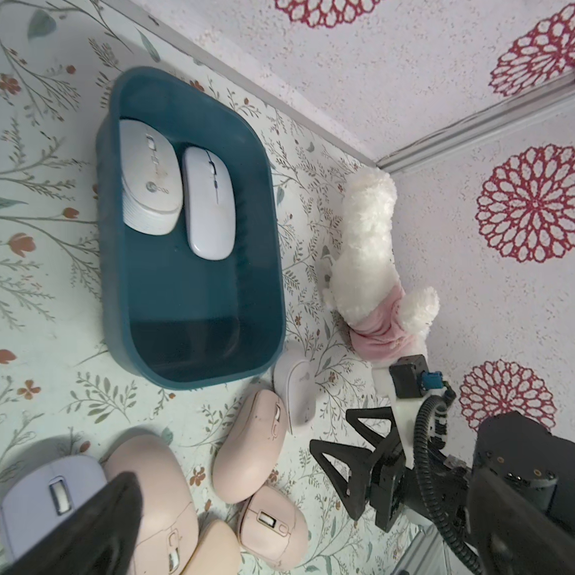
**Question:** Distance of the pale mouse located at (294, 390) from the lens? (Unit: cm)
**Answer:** The range from the camera to the pale mouse located at (294, 390) is 40.5 cm.

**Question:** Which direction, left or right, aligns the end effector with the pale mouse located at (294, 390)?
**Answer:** To center on the pale mouse located at (294, 390), the arm must translate left.

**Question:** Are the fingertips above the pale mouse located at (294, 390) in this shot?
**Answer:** No.

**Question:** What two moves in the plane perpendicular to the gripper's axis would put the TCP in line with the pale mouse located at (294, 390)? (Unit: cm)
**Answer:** Aligning the claw with the pale mouse located at (294, 390) in gripper coordinates takes 1.9 cm to the left and 18.8 cm down.

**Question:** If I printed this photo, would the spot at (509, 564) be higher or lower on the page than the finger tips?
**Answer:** In the photo, the spot at (509, 564) appears lower than the finger tips.

